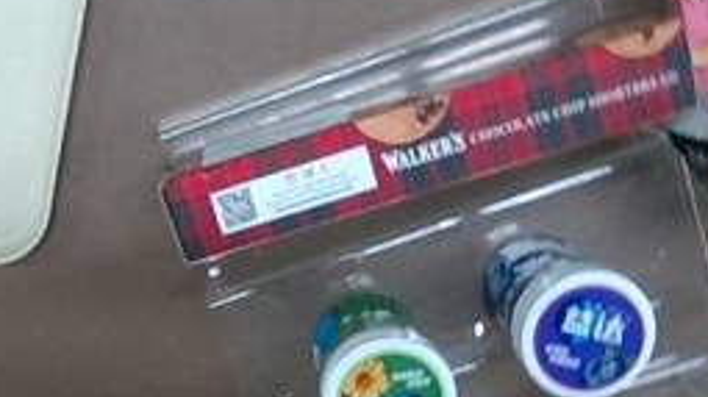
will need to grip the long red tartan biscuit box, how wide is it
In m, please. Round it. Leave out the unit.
0.04
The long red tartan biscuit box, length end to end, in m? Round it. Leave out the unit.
0.24
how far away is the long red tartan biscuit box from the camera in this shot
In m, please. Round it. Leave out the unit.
0.46
